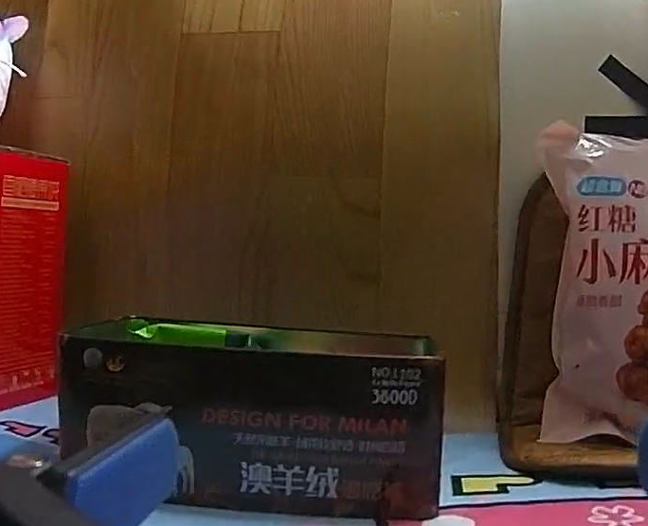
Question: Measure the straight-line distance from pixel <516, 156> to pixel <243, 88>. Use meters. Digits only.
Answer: 0.23

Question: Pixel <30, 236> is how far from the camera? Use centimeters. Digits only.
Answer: 53

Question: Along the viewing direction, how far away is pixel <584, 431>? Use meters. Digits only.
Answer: 0.46

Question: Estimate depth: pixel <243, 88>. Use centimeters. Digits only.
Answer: 56

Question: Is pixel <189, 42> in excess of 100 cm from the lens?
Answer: Nope

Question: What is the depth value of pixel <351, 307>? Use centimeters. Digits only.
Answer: 57

